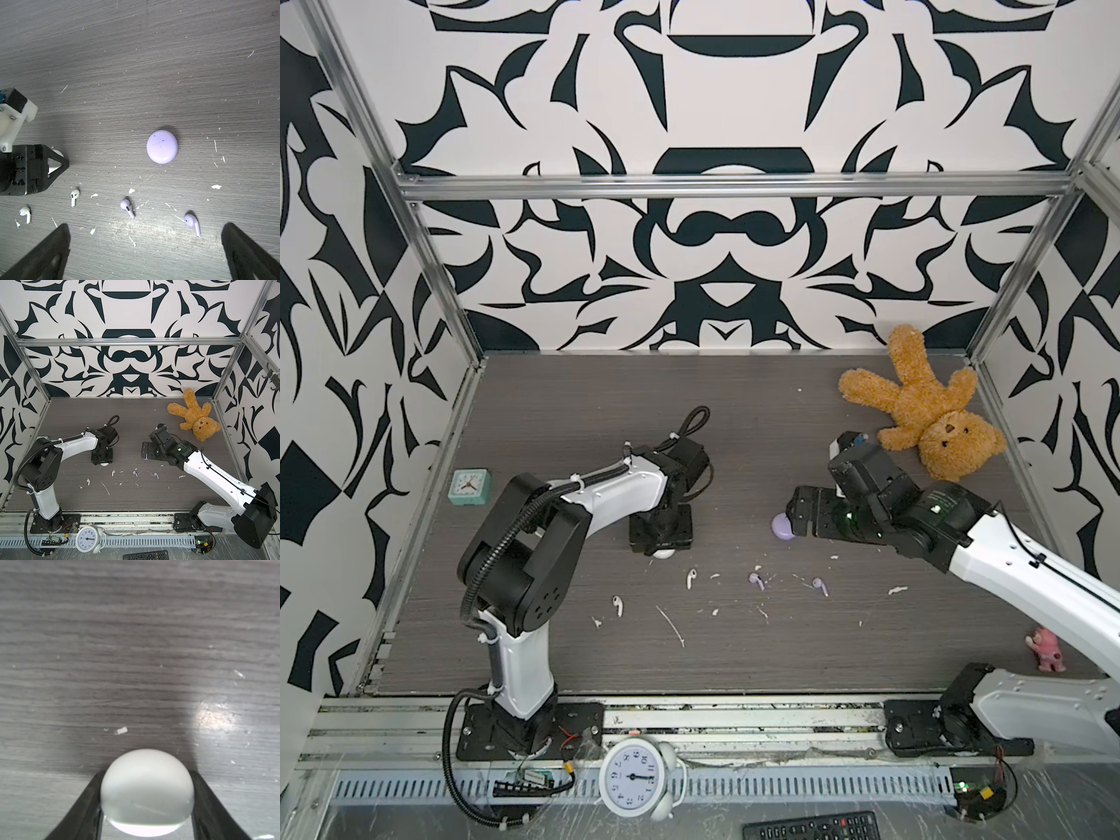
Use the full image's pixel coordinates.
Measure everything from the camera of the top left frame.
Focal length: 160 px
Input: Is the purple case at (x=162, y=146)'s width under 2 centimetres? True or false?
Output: False.
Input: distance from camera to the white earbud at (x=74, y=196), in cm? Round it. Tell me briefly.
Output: It's 29 centimetres away.
